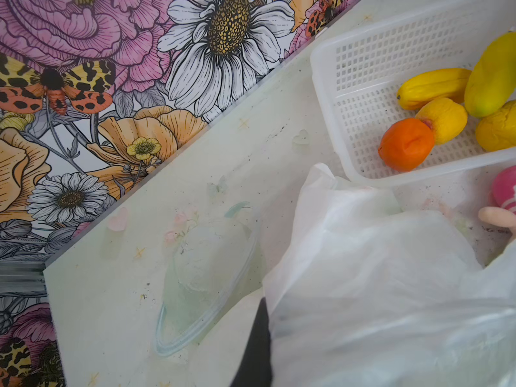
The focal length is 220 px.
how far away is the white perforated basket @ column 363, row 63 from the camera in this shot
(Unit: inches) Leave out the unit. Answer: 16.6
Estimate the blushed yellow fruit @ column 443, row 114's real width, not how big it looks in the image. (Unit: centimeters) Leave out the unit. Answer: 5.5
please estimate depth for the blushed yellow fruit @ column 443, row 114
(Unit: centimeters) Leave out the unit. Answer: 33.4
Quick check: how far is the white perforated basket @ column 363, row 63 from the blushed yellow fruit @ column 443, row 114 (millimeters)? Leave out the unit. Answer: 172
